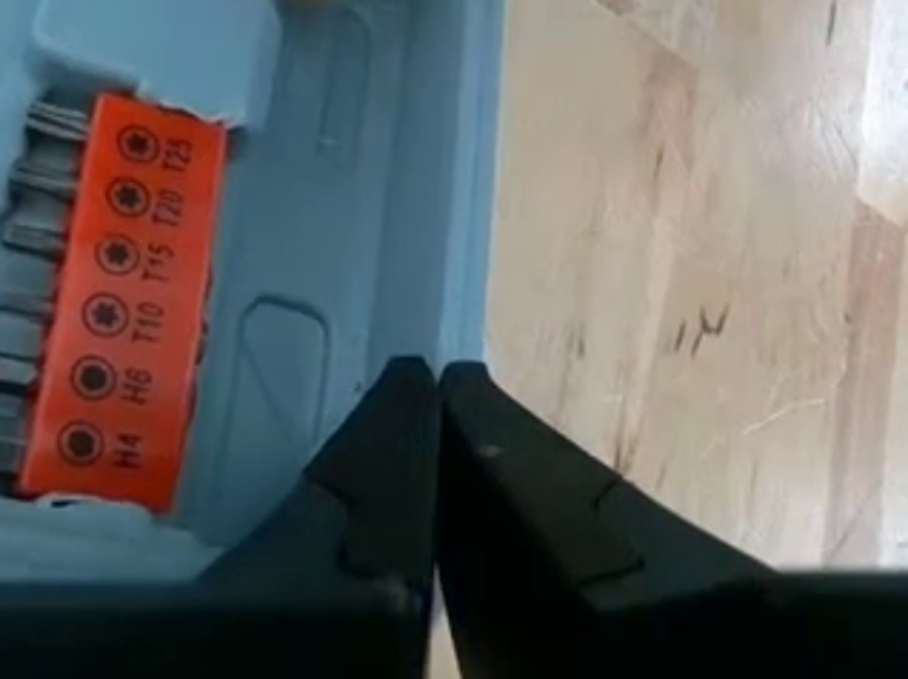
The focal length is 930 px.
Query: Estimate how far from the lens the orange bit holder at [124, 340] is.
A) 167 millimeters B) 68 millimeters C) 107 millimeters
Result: C
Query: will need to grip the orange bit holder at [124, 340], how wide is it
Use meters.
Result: 0.017 meters
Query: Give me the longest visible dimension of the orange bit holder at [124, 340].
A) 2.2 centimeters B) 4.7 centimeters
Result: B
